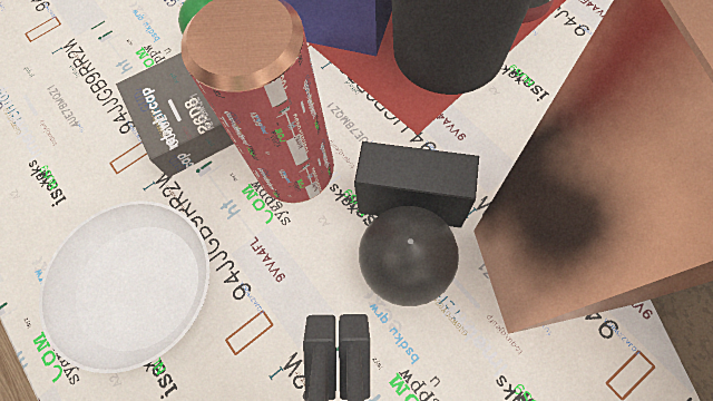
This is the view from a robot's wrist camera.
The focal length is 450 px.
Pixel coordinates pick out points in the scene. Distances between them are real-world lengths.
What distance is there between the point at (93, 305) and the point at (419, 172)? around 217 millimetres
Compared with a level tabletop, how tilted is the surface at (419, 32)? around 88°
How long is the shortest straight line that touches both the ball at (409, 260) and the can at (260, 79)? around 46 millimetres
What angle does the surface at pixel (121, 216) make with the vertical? around 36°
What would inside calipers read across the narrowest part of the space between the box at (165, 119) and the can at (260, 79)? around 17 millimetres
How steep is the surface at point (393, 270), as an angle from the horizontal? around 36°
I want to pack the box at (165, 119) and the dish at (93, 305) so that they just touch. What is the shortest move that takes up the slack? around 25 millimetres
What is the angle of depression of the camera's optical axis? around 68°
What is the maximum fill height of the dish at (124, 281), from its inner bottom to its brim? around 15 millimetres
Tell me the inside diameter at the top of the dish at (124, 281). around 99 millimetres
